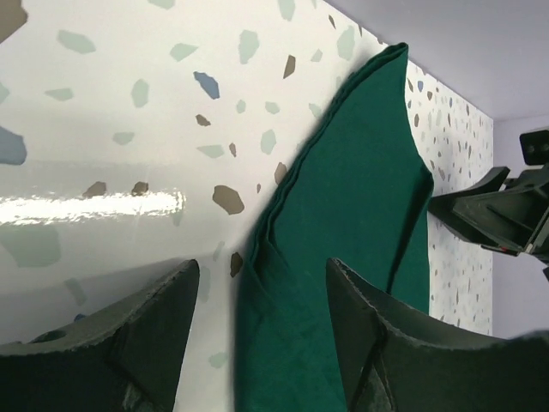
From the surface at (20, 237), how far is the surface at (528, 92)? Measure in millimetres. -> 610 mm
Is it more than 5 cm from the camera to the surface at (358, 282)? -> Yes
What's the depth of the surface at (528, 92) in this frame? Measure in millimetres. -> 481 mm
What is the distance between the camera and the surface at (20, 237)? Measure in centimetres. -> 10.4 cm
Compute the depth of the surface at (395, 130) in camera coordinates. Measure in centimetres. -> 29.9 cm
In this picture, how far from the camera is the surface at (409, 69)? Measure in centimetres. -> 34.2 cm
